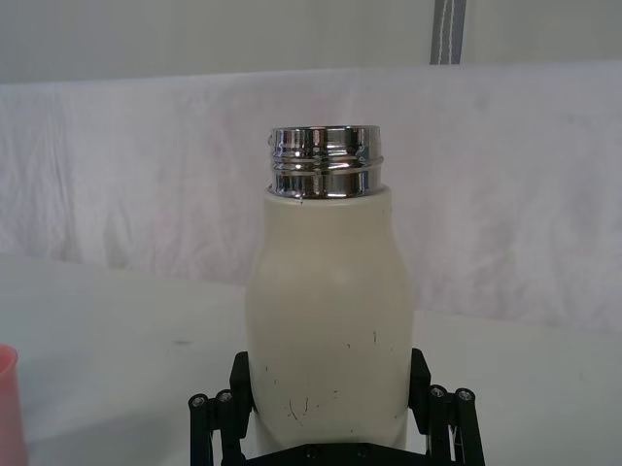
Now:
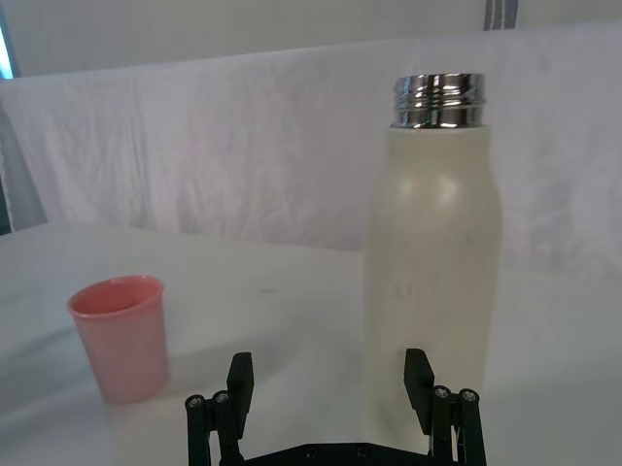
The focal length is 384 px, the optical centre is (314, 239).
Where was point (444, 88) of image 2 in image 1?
[327, 147]
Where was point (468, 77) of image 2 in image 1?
[357, 132]
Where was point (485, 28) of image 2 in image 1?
[431, 61]
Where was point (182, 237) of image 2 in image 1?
[103, 272]
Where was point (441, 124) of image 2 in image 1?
[327, 194]
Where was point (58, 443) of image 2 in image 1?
out of view
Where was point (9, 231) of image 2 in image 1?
out of view
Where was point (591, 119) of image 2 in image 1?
[530, 163]
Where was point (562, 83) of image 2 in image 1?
[501, 125]
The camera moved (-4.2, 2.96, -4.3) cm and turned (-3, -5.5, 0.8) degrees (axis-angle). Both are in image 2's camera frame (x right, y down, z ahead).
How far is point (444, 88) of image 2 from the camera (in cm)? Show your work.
In image 1: (327, 147)
Lens distortion: small
Without the rotation = (327, 147) rotated by (3, 5.5, -0.8) degrees = (363, 124)
Shift in x = 363 - 444 = -81 px
Pixels from centre = 363 - 314 = 49 px
Depth = (focal length · move right - pixels from centre · move ahead) / shift = (384 · (-4.2) - 49 · (-4.3)) / (-81) = (-1612.8 - (-210.7)) / (-81) = -1402.1 / (-81) = 17.3 cm
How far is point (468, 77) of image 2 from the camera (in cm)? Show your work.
In image 1: (357, 132)
Lens distortion: small
Without the rotation = (357, 132) rotated by (3, 5.5, -0.8) degrees = (394, 107)
Shift in x = 394 - 468 = -74 px
Pixels from centre = 394 - 314 = 80 px
Depth = (focal length · move right - pixels from centre · move ahead) / shift = (384 · (-4.2) - 80 · (-4.3)) / (-74) = (-1612.8 - (-344)) / (-74) = -1268.8 / (-74) = 17.1 cm
